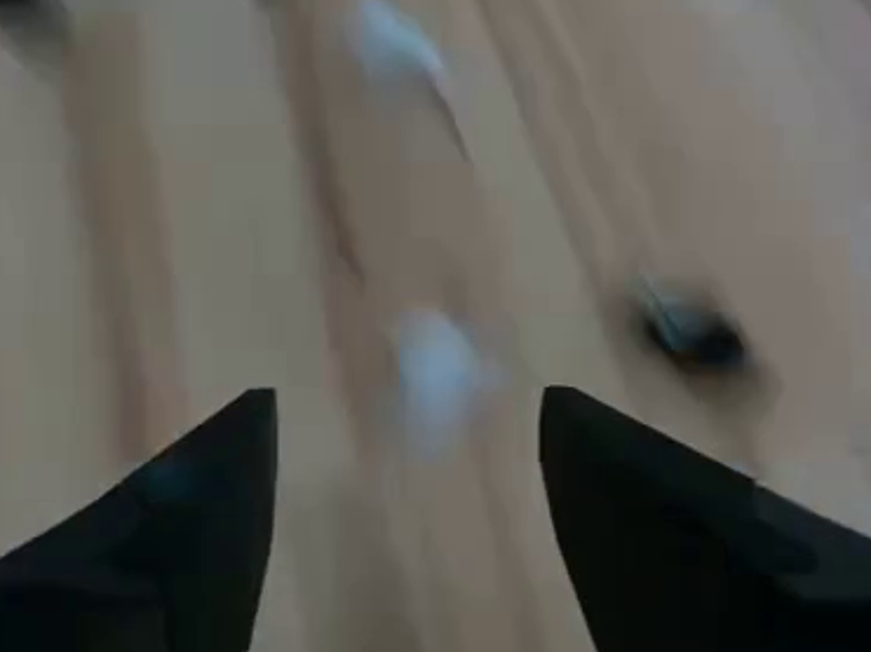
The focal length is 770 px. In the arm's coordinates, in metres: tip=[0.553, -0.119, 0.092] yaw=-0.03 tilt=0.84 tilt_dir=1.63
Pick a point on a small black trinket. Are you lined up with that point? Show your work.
Small black trinket: pixel (696, 331)
Going straight down, the gripper lands at: (407, 526)
Error right in the image ~ 0.078 m
Error up in the image ~ 0.048 m
Image right, in the arm's axes = (cos(yaw), sin(yaw)) = (cos(-0.03), sin(-0.03)) = (1.000, -0.030)
Image up, in the arm's axes = (-sin(yaw), cos(yaw)) = (0.030, 1.000)
Move = error right * image right + error up * image up = 0.078 * (1.000, -0.030) + 0.048 * (0.030, 1.000) = (0.079, 0.046) m
Goal = tip + move = (0.553, -0.119) + (0.079, 0.046) = (0.632, -0.073) m
Distance to move = sqrt(0.079**2 + 0.046**2) = 0.091 m
Lined up (within 0.02 m)? 0.091 >= 0.02, so no
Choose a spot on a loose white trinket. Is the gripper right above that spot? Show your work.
Loose white trinket: pixel (435, 369)
Going straight down, the gripper lands at: (407, 526)
Error right in the image ~ 0.009 m
Error up in the image ~ 0.040 m
Image right, in the arm's axes = (cos(yaw), sin(yaw)) = (cos(-0.03), sin(-0.03)) = (1.000, -0.030)
Image up, in the arm's axes = (-sin(yaw), cos(yaw)) = (0.030, 1.000)
Move = error right * image right + error up * image up = 0.009 * (1.000, -0.030) + 0.040 * (0.030, 1.000) = (0.010, 0.040) m
Goal = tip + move = (0.553, -0.119) + (0.010, 0.040) = (0.563, -0.079) m
Distance to move = sqrt(0.010**2 + 0.040**2) = 0.041 m
Lined up (within 0.02 m)? 0.041 >= 0.02, so no
